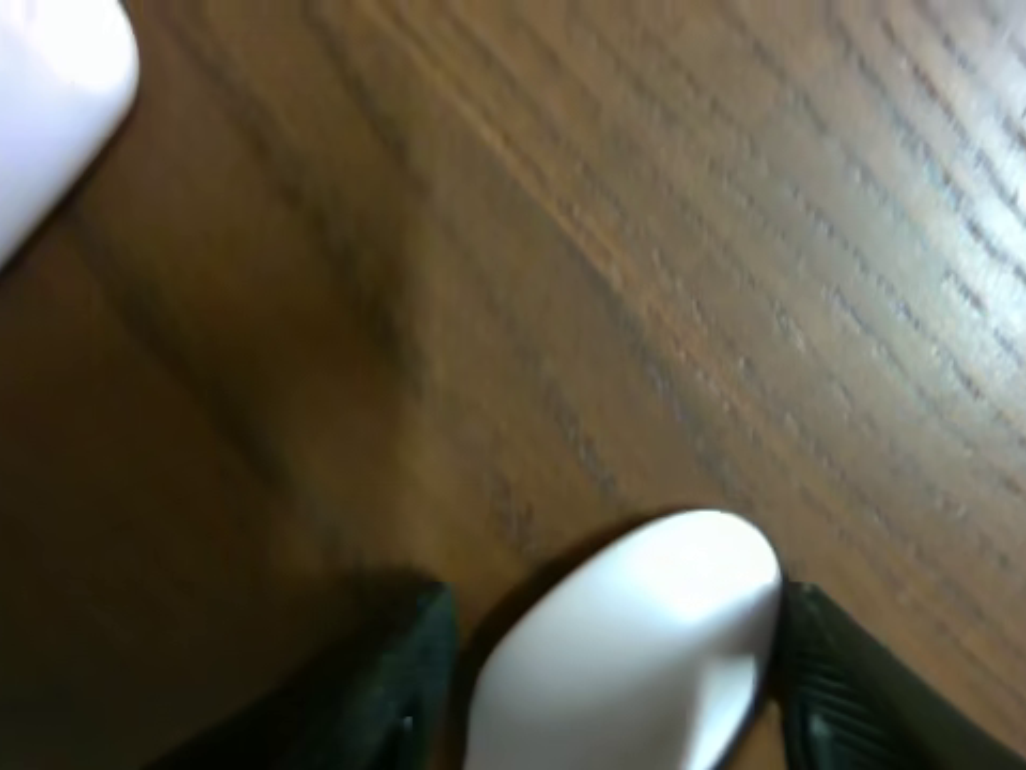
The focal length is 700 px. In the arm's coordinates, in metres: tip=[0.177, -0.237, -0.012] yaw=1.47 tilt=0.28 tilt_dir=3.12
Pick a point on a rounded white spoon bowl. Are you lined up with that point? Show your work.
Rounded white spoon bowl: at (640, 599)
Spot straight below the gripper: (610, 636)
Gap right in the picture ≈ 0.004 m
Gap up in the picture ≈ 0.006 m
Picture right, in the arm's axes = (cos(yaw), sin(yaw)) = (cos(1.47), sin(1.47)) = (0.101, 0.995)
Picture up, in the arm's axes = (-sin(yaw), cos(yaw)) = (-0.995, 0.101)
Move = gap right · picture right + gap up · picture up = 0.004 · (0.101, 0.995) + 0.006 · (-0.995, 0.101) = (-0.006, 0.005) m
New position = tip + move = (0.177, -0.237) + (-0.006, 0.005) = (0.171, -0.232) m
Distance to move = √((-0.006)² + 0.005²) = 0.008 m
Lined up (within 0.02 m)? 0.008 < 0.02, so yes
